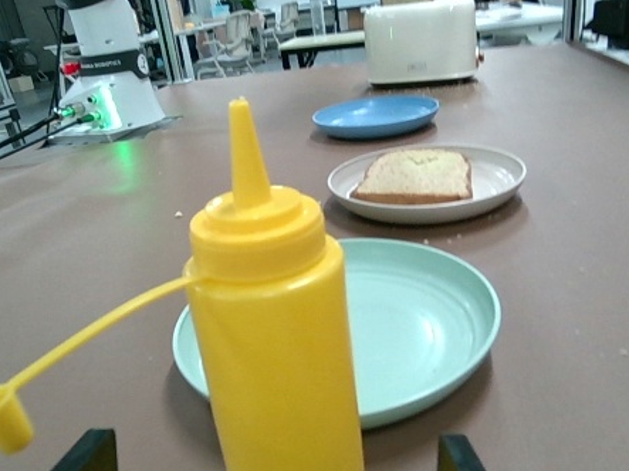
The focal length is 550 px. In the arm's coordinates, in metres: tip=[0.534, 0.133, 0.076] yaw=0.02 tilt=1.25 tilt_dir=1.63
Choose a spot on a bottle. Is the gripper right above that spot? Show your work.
Bottle: pixel (266, 291)
Where the gripper would land: (282, 444)
Offset right in the image ≈ 0.004 m
Offset up in the image ≈ -0.001 m
Image right, in the arm's axes = (cos(yaw), sin(yaw)) = (cos(0.02), sin(0.02)) = (1.000, 0.020)
Image up, in the arm's axes = (-sin(yaw), cos(yaw)) = (-0.020, 1.000)
Move = offset right × image right + offset up × image up = 0.004 × (1.000, 0.020) + (-0.001) × (-0.020, 1.000) = (0.004, -0.001) m
Goal = tip + move = (0.534, 0.133) + (0.004, -0.001) = (0.538, 0.132) m
Length of the move = √(0.004² + (-0.001)²) = 0.004 m
Lined up (within 0.02 m)? 0.004 < 0.02, so yes
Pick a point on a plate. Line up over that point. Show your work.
Plate: pixel (423, 309)
Where the gripper would land: (282, 444)
Offset right in the image ≈ 0.073 m
Offset up in the image ≈ 0.186 m
Image right, in the arm's axes = (cos(yaw), sin(yaw)) = (cos(0.02), sin(0.02)) = (1.000, 0.020)
Image up, in the arm's axes = (-sin(yaw), cos(yaw)) = (-0.020, 1.000)
Move = offset right × image right + offset up × image up = 0.073 × (1.000, 0.020) + 0.186 × (-0.020, 1.000) = (0.069, 0.187) m
Goal = tip + move = (0.534, 0.133) + (0.069, 0.187) = (0.603, 0.320) m
Length of the move = √(0.069² + 0.187²) = 0.199 m
Already lined up (within 0.02 m)? 0.199 ≥ 0.02, so no
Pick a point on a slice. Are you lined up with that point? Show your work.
Slice: pixel (415, 175)
Where the gripper would land: (282, 444)
Offset right in the image ≈ 0.109 m
Offset up in the image ≈ 0.420 m
Image right, in the arm's axes = (cos(yaw), sin(yaw)) = (cos(0.02), sin(0.02)) = (1.000, 0.020)
Image up, in the arm's axes = (-sin(yaw), cos(yaw)) = (-0.020, 1.000)
Move = offset right × image right + offset up × image up = 0.109 × (1.000, 0.020) + 0.420 × (-0.020, 1.000) = (0.101, 0.422) m
Goal = tip + move = (0.534, 0.133) + (0.101, 0.422) = (0.635, 0.555) m
Length of the move = √(0.101² + 0.422²) = 0.434 m
Lined up (within 0.02 m)? 0.434 ≥ 0.02, so no
